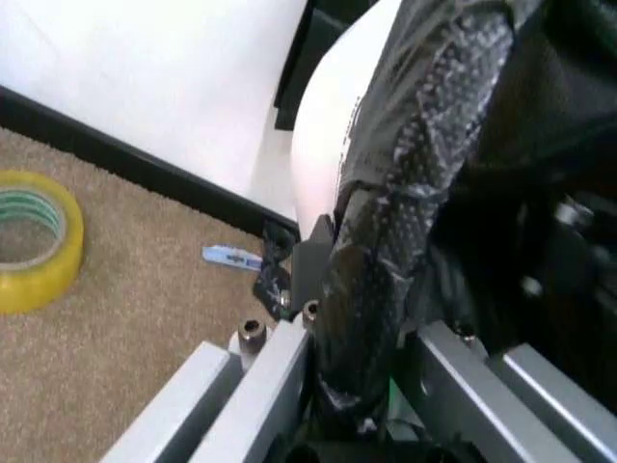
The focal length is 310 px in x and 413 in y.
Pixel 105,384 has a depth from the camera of 35.9 centimeters.
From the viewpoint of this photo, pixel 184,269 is 47.5 centimeters away.
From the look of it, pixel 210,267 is 50.1 centimeters from the camera.
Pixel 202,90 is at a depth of 41.6 centimeters.
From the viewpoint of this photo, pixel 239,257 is 53.7 centimeters away.
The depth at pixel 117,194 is 46.9 centimeters.
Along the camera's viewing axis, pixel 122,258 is 43.3 centimeters out.
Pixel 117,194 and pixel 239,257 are 19.9 centimeters apart.
